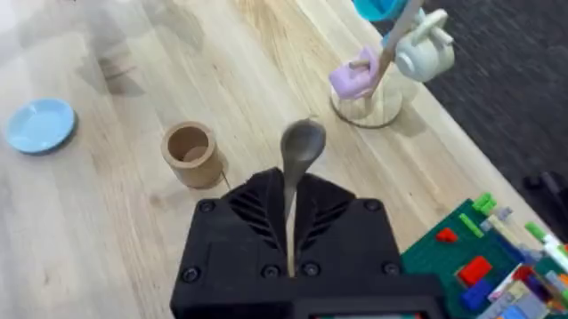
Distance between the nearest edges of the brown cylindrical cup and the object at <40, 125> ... 0.14 m
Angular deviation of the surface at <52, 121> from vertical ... 88 deg
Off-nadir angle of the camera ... 25 deg
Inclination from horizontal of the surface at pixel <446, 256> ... 5 deg
